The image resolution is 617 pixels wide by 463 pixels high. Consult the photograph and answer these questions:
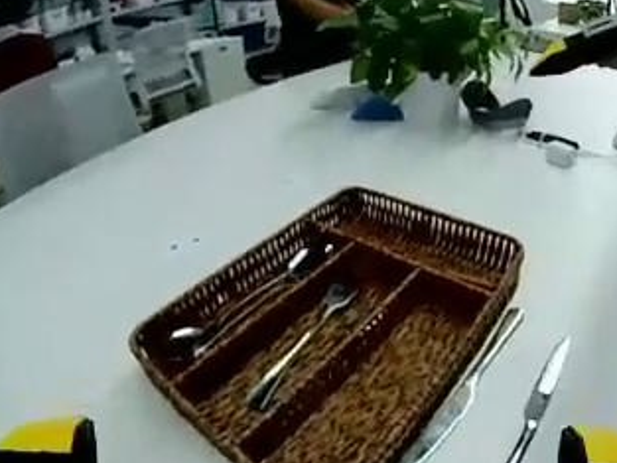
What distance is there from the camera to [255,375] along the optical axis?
0.37 m

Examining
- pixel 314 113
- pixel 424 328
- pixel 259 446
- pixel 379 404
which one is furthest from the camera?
pixel 314 113

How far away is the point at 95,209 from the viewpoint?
71.2 centimetres

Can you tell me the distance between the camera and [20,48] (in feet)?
5.11

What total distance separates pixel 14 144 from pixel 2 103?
12.6 centimetres

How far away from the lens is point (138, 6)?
395.6cm

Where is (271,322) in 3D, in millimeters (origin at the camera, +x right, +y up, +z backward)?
(-36, -86, -388)

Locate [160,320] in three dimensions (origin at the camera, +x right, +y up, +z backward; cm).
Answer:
(-14.7, -8.8, -39.0)

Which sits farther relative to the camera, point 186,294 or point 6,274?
point 6,274

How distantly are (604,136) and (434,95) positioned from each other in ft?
1.37

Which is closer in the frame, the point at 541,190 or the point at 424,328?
the point at 424,328

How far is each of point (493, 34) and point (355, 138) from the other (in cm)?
37.6

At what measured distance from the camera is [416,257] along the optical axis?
48.5 cm

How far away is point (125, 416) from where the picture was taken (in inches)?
13.44

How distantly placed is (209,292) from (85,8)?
16.092ft

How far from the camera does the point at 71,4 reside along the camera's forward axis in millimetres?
3660

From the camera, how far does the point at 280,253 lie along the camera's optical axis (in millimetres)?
494
